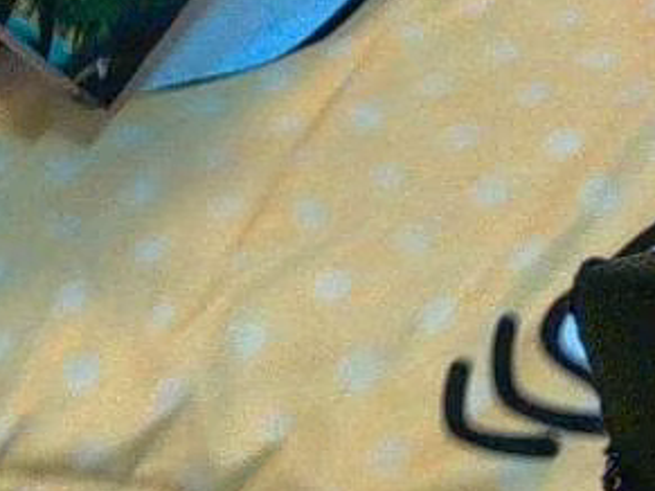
I'd like to know the distance between the spot at (120, 269) and the spot at (154, 422). Give it in inches. A rough figure will do. Format: JSON
=> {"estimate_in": 2}
depth of the spot at (154, 422)
Give it in inches. A rough figure will do. Format: JSON
=> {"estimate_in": 9}
Range to the spot at (399, 397) in inches? A rough figure will do. Format: JSON
=> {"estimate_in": 9}
Which lies at the greater depth: the spot at (491, 460) or the spot at (75, 174)? Format: JSON
=> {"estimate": "spot at (75, 174)"}
